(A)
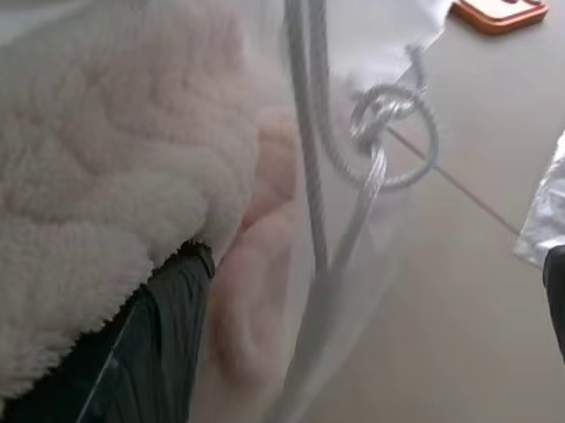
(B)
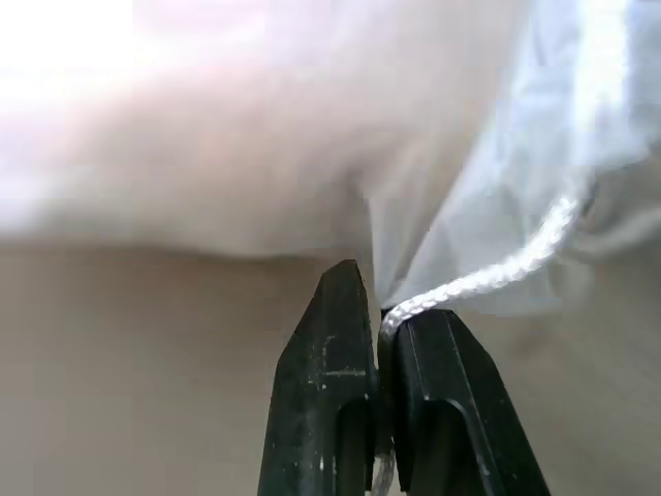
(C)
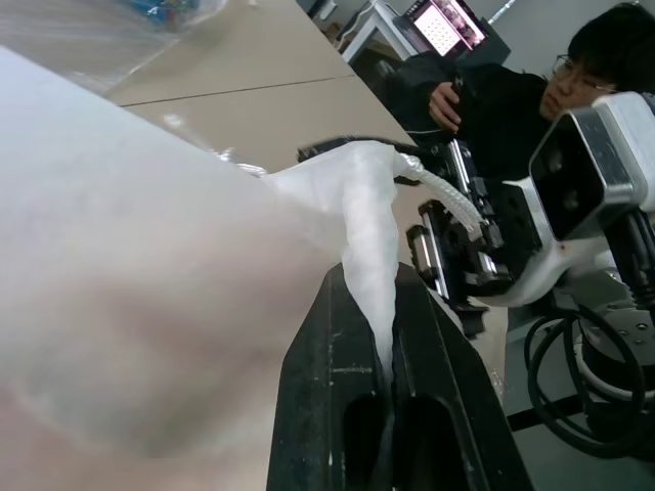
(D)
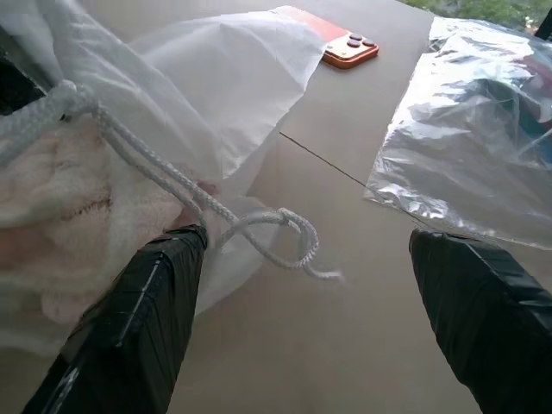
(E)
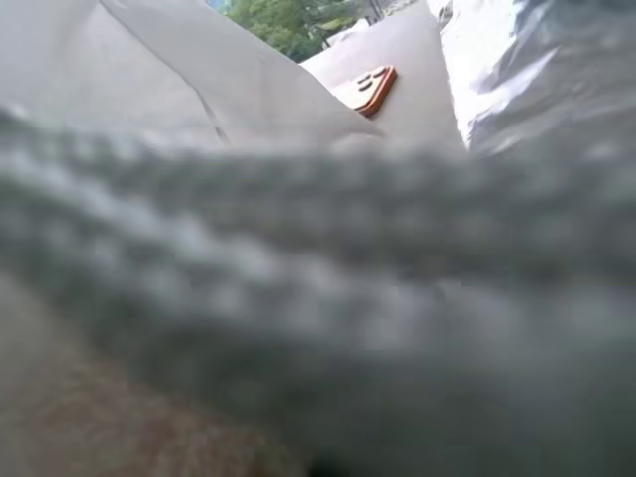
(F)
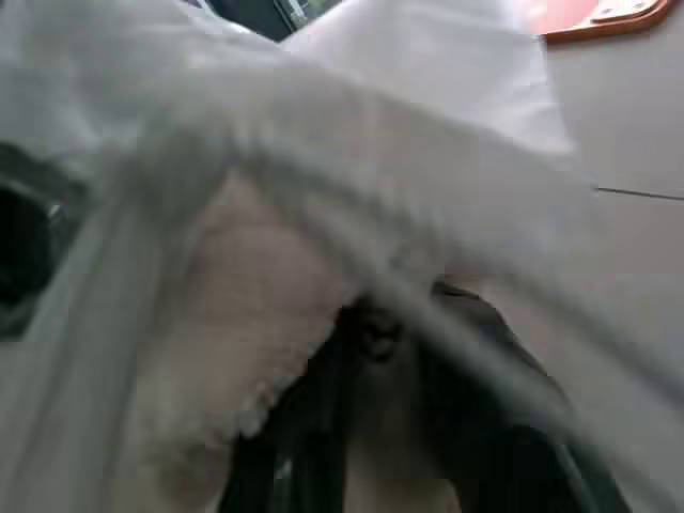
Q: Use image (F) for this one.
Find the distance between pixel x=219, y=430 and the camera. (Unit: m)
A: 0.060
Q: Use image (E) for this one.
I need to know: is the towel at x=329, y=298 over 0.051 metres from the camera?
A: yes
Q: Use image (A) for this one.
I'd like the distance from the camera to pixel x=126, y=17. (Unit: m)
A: 0.085
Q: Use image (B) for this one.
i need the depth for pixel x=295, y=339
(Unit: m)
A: 0.069
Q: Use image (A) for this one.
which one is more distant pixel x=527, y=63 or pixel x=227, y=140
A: pixel x=527, y=63
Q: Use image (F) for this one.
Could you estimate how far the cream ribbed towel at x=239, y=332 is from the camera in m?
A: 0.068
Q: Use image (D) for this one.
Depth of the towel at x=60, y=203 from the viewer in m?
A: 0.119
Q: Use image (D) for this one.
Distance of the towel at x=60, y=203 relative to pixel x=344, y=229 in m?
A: 0.170
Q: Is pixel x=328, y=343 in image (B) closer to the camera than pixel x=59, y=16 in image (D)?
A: yes
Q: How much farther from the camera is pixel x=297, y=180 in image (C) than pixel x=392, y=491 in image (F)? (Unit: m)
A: 0.027
